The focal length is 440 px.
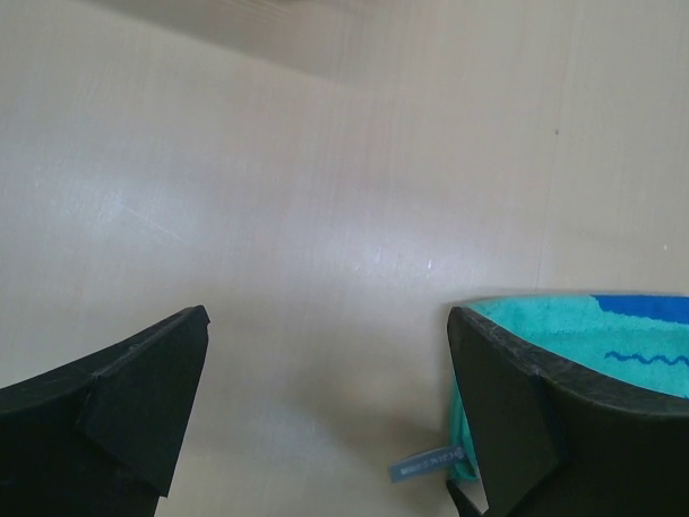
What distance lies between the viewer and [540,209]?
1.129 ft

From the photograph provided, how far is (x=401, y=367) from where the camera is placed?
0.299 metres

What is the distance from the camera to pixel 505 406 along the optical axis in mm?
98

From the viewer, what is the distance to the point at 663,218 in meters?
0.392

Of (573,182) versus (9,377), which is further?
(573,182)

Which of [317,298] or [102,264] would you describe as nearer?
[102,264]

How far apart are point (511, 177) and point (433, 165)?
0.069 m

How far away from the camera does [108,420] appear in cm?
8.7

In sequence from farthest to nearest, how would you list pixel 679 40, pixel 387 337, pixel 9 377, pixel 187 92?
pixel 679 40, pixel 387 337, pixel 187 92, pixel 9 377

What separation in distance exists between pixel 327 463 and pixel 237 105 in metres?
0.230

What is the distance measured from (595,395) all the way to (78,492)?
9.2 cm

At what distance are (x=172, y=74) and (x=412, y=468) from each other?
29.3 cm

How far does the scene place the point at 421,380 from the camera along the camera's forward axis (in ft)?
0.998

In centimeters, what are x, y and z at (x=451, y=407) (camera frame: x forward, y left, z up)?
(31.2, -7.7, -10.6)

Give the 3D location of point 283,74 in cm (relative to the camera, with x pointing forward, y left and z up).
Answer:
(28.0, 3.8, 11.6)

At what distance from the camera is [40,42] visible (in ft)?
0.775

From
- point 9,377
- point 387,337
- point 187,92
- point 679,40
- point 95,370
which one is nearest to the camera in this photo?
point 95,370

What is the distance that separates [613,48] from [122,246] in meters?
0.421

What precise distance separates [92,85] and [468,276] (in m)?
0.264

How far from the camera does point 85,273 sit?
0.238 metres

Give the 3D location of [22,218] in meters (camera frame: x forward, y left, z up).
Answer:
(0.229, 0.168, 0.021)

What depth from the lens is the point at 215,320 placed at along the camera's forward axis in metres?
0.260

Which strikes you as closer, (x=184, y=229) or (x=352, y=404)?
(x=184, y=229)
